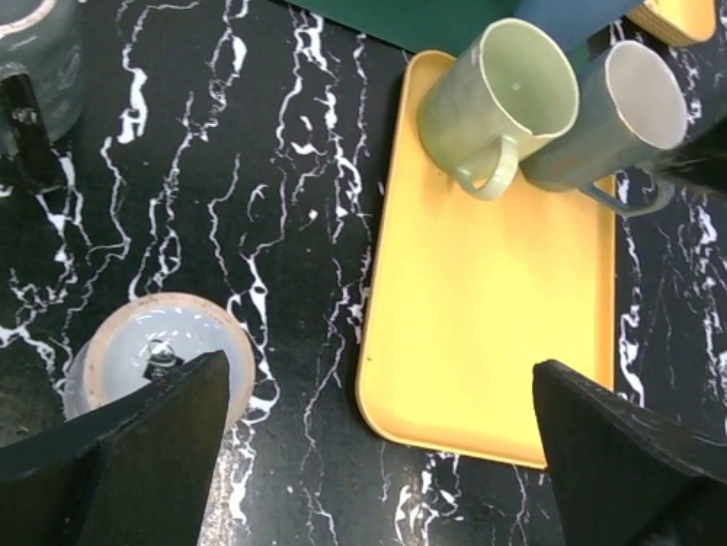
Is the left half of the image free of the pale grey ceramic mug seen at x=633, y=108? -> yes
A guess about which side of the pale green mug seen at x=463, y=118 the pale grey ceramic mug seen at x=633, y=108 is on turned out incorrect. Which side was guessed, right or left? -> left
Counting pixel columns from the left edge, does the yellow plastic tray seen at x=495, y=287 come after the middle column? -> yes
